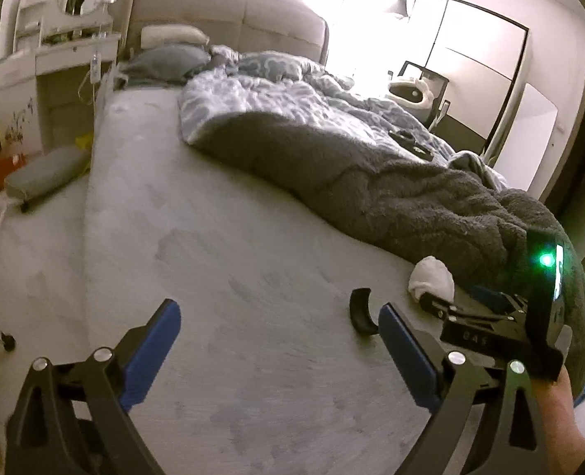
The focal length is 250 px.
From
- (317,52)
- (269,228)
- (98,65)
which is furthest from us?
(317,52)

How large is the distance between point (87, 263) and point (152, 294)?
104mm

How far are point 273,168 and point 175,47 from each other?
37.52 inches

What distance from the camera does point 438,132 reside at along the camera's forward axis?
165.6cm

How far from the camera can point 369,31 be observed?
1667mm

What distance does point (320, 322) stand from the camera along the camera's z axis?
222 millimetres

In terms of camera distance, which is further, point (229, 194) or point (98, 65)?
point (98, 65)

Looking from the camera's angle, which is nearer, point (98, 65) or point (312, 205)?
point (312, 205)

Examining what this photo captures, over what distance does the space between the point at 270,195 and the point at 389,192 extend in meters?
0.18

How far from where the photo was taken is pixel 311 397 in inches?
6.55

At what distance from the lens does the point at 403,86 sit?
1.52 meters

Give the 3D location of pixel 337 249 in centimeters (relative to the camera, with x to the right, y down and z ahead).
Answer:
(5.4, 1.4, 30.3)

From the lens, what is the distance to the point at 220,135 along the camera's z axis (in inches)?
13.58

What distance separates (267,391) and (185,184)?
28.0 centimetres

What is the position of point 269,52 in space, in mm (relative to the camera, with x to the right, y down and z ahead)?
(-108, -978, 1075)

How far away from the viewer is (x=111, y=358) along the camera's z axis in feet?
0.19

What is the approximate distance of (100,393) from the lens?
44 millimetres
